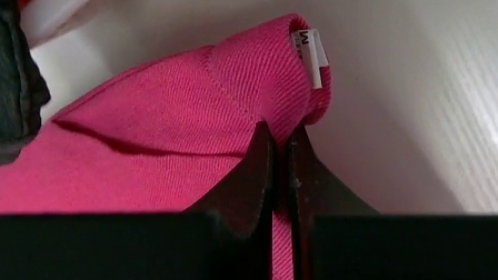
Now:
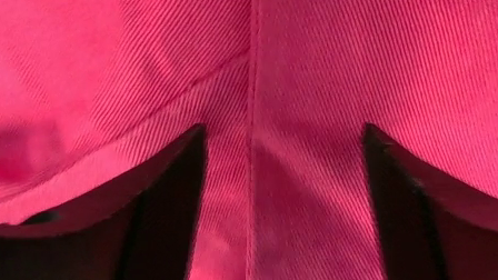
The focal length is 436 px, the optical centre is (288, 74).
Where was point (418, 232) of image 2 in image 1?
on the gripper
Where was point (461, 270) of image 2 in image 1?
on the gripper
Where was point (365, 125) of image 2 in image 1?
on the gripper
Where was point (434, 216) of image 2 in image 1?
on the gripper
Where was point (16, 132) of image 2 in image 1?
out of view
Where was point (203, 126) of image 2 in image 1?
on the gripper
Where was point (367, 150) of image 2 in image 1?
on the gripper
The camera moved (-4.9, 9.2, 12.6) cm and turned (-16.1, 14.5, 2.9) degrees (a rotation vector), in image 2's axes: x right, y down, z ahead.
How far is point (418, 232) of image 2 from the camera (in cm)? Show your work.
Same point in image 1: it moves with the camera, so can't triangulate
Depth ≈ 8.6 cm
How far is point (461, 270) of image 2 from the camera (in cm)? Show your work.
Same point in image 1: it moves with the camera, so can't triangulate
Depth ≈ 6.4 cm
